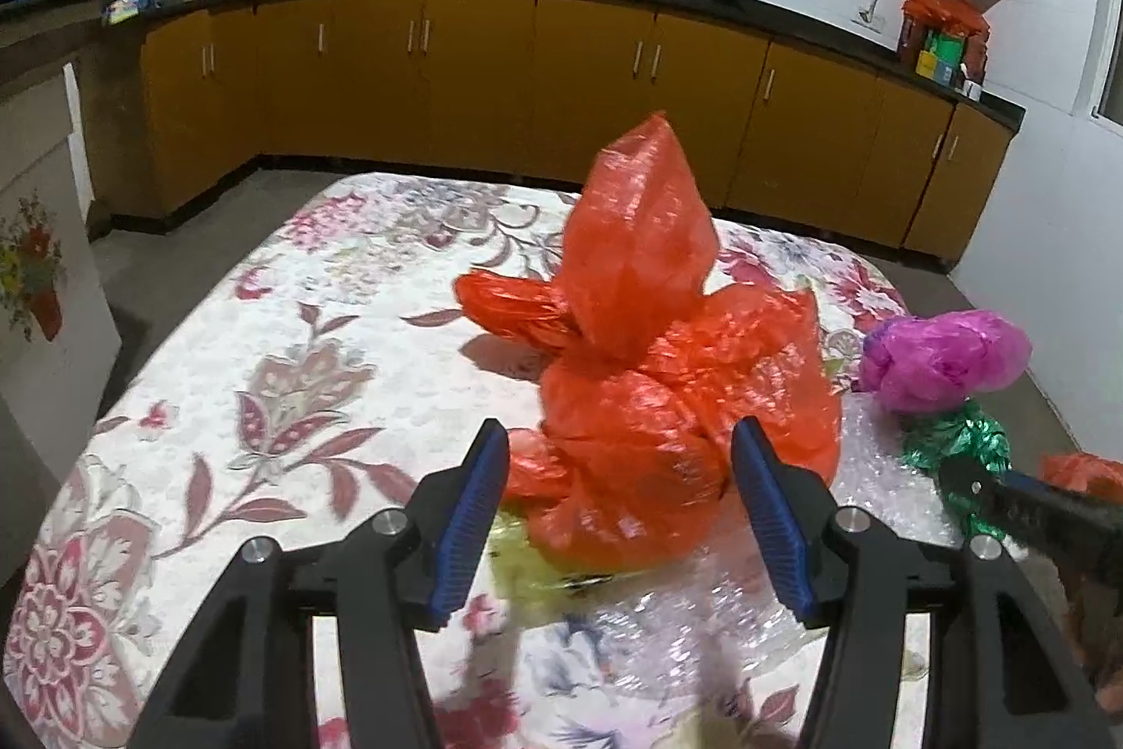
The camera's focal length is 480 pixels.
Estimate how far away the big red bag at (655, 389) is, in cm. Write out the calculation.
True size ~ 11.2 cm
Endpoints: (569, 216), (717, 513)
Size in pixels = sqrt((717 - 569)**2 + (513 - 216)**2) = 332 px
Distance from the camera = focal length * true size / size in pixels = 480 * 11.2 / 332 = 16.2 cm
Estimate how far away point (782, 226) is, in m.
1.77
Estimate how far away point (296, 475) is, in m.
0.16
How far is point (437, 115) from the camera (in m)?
1.47
